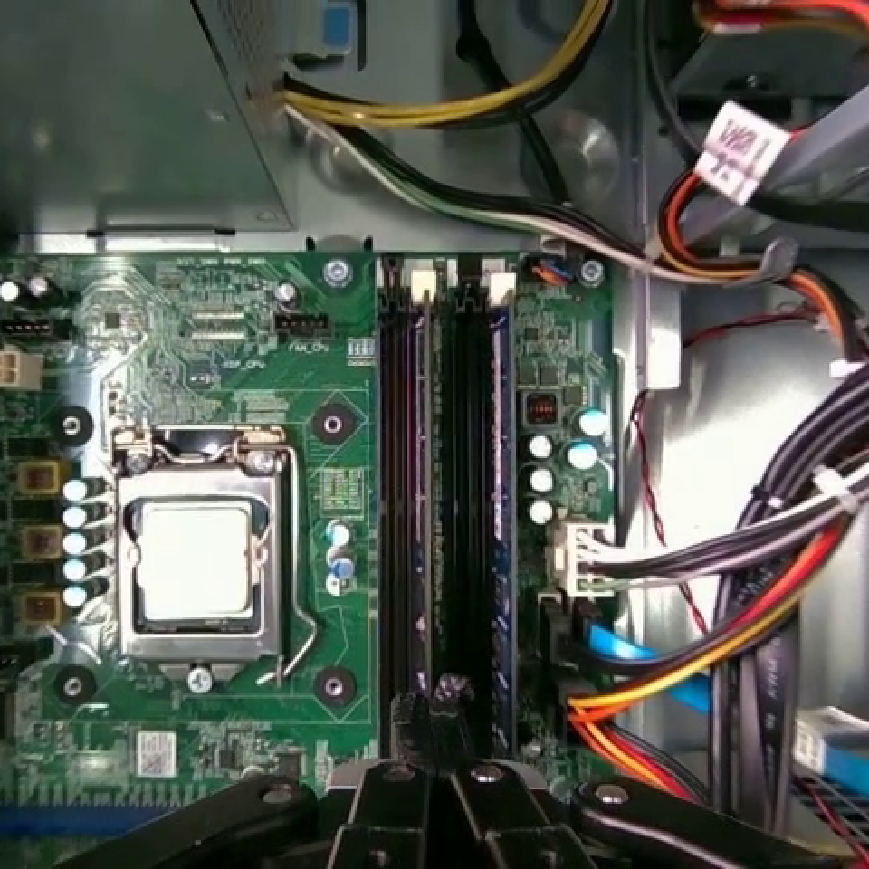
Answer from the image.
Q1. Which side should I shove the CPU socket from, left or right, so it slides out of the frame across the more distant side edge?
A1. Left

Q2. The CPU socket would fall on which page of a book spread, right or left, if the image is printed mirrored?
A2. Right

